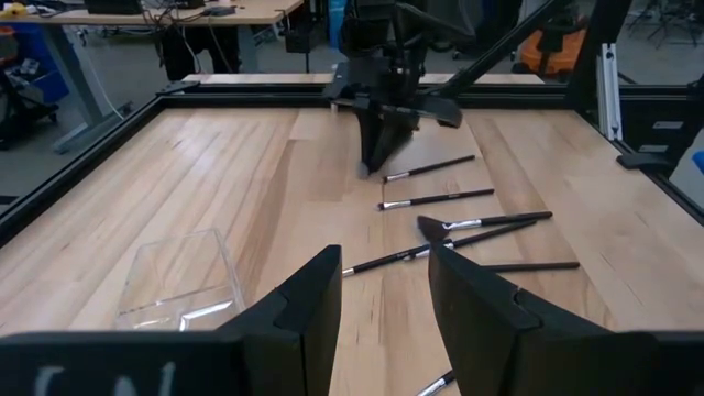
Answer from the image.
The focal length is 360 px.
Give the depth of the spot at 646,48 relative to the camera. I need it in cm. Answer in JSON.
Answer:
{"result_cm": 328.6}
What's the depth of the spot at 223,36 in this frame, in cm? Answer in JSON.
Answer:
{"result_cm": 202.5}
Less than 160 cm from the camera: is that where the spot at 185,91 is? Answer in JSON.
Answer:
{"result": true}
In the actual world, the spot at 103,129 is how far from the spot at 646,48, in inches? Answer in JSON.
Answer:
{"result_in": 182.5}
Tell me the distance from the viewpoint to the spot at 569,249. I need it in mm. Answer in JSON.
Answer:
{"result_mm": 347}
